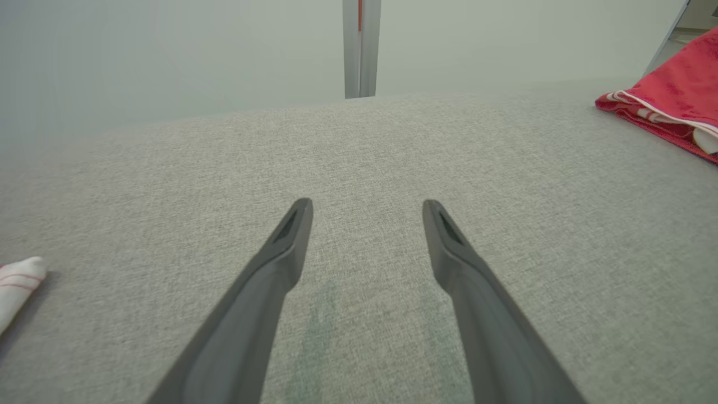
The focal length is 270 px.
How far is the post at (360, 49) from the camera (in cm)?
59.6
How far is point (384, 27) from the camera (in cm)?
56.3
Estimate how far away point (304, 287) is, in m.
0.134
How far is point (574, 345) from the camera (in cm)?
11.6
